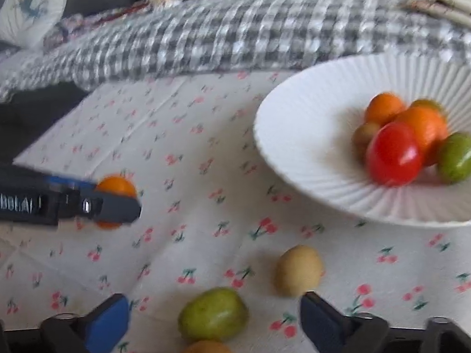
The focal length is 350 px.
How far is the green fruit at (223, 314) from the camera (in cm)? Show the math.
Real span ≈ 3.4 cm
Edges: (179, 314), (248, 314)
Span in pixels = 248 − 179 = 69 px
Distance from the camera = focal length × real span ÷ span in pixels = 350 × 3.4 ÷ 69 = 17.2 cm
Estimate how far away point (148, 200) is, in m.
0.278
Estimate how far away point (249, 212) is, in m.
0.233
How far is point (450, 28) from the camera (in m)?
0.282
